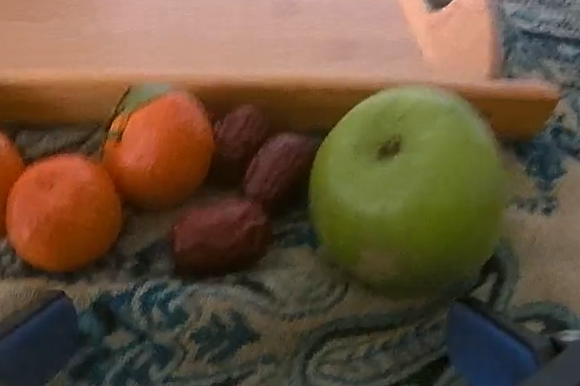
Within the frame, could more equal-width items be lined up side by side to the right of the green apple than to its left?

No.

Suppose the lens faces north horizontally: is the green apple more to the east or west of the image centre?

East.

